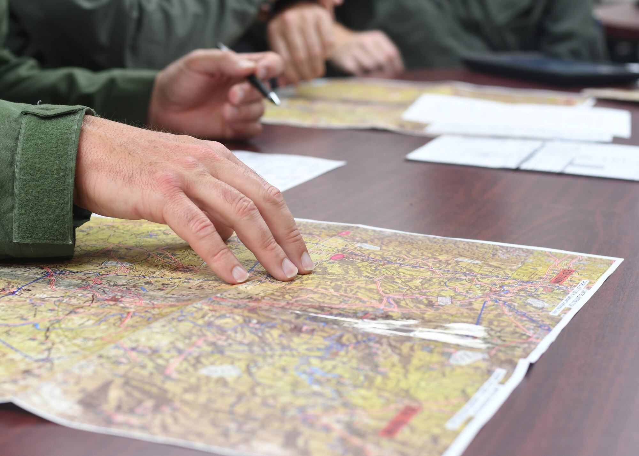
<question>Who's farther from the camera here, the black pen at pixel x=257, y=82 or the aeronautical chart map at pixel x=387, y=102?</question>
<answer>The aeronautical chart map</answer>
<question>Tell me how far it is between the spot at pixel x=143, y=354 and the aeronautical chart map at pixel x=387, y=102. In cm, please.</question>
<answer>Approx. 71.7 cm</answer>
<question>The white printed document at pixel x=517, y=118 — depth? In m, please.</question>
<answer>Approx. 1.136 m</answer>
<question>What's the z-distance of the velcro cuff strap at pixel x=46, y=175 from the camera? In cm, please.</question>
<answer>Approx. 69.6 cm</answer>
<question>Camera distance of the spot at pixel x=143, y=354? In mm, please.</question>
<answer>Approx. 593 mm</answer>
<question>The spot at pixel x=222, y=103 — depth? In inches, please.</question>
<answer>Approx. 41.8 in</answer>
